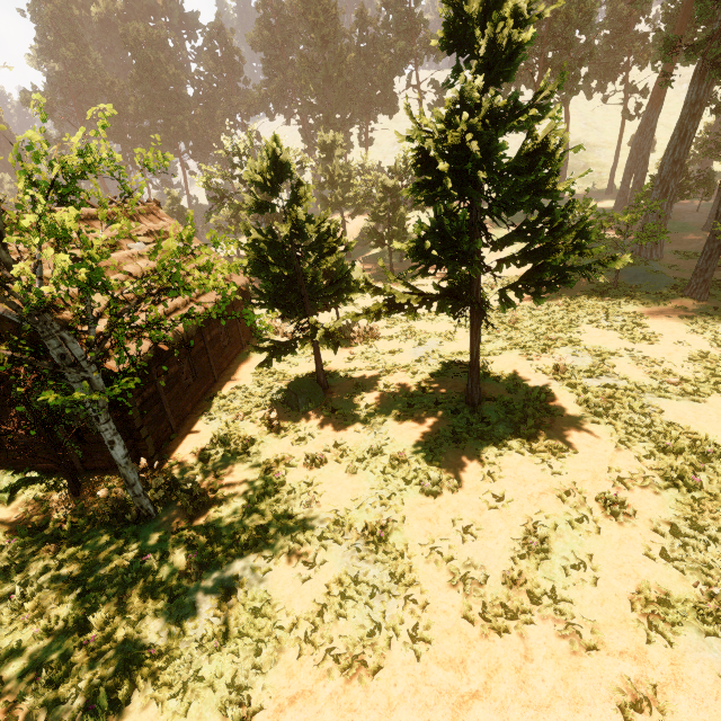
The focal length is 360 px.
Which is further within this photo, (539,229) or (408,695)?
(539,229)

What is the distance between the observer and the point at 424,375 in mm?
14422

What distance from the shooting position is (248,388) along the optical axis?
1612 cm

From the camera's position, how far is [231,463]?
11.8m

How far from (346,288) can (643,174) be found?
3764 cm

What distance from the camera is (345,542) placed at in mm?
8844

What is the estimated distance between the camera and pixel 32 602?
25.8ft

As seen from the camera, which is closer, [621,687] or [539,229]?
[621,687]

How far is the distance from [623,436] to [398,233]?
25036mm

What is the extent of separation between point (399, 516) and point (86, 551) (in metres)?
8.06

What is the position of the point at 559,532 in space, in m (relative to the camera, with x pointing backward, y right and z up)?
(-8.28, 4.57, -3.95)

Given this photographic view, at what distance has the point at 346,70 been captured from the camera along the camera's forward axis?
168 ft

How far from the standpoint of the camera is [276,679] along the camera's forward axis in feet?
21.4

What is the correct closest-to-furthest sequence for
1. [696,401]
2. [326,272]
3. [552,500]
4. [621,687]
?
[621,687] < [552,500] < [696,401] < [326,272]

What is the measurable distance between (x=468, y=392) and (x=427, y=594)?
21.4ft

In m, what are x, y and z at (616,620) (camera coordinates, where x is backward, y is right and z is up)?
(-6.66, 4.73, -4.80)

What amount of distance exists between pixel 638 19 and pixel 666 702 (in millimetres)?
63849

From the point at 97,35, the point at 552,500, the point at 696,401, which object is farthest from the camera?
the point at 97,35

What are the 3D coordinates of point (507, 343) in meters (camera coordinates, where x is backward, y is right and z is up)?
(-18.41, 7.51, 0.89)

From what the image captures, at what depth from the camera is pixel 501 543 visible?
827cm

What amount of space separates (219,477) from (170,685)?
5328mm

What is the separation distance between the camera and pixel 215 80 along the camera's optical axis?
192 ft

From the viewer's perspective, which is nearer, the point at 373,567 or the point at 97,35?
the point at 373,567
